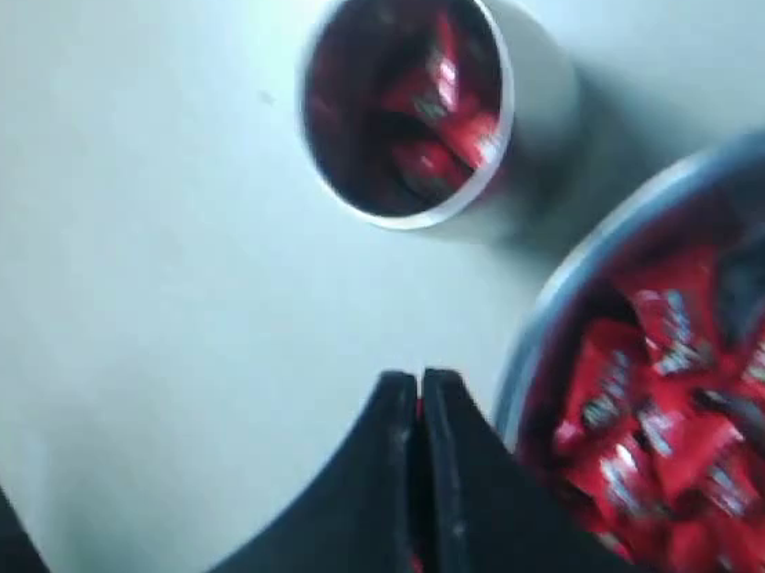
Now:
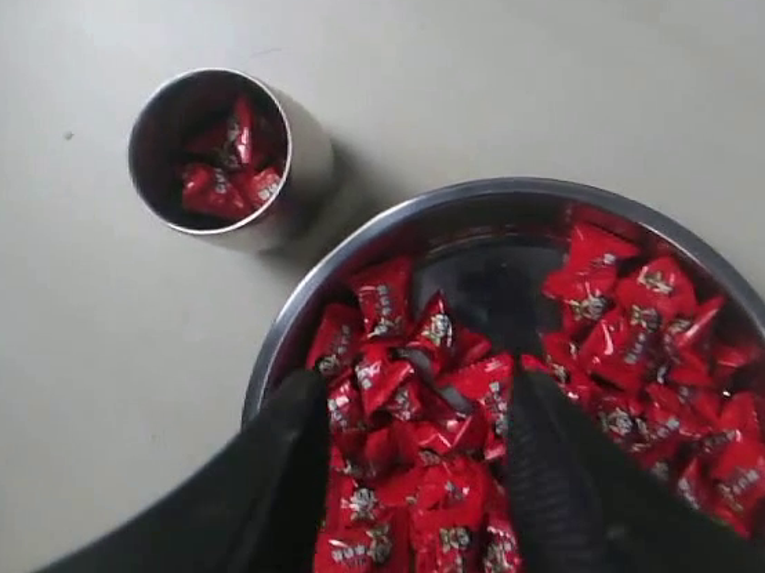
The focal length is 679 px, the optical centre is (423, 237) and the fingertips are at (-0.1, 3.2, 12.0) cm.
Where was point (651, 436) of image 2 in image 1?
out of view
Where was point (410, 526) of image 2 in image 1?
out of view
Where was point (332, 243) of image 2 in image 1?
[586, 225]
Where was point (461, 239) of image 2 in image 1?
out of view
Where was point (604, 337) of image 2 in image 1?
out of view
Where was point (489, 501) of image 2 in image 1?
out of view
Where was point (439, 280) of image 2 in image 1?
out of view
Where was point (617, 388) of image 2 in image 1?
out of view
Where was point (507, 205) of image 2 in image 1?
out of view
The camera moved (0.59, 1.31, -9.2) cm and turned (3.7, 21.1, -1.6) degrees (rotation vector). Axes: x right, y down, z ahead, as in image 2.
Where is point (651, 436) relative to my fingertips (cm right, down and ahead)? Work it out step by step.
Match in image 1: out of view, so can't triangulate
Depth by eye ≈ 27.9 cm
Right of the camera = (x - centre x) × depth / focal length = (651 - 423) × 27.9 / 679 = 9.4 cm
Down from the camera = (y - centre y) × depth / focal length = (436 - 237) × 27.9 / 679 = 8.2 cm
Offset = (right, down, depth) - fingertips = (9.4, 8.2, 27.9) - (-0.1, 3.2, 12.0) = (9.5, 5.0, 15.9) cm
Between the fingers? no
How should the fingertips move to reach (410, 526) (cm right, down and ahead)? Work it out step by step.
Match in image 1: out of view, so can't triangulate
Depth by eye ≈ 29.3 cm
Right of the camera = (x - centre x) × depth / focal length = (410 - 423) × 29.3 / 679 = -0.6 cm
Down from the camera = (y - centre y) × depth / focal length = (526 - 237) × 29.3 / 679 = 12.5 cm
Offset = (right, down, depth) - fingertips = (-0.6, 12.5, 29.3) - (-0.1, 3.2, 12.0) = (-0.5, 9.3, 17.3) cm
Between the fingers? no
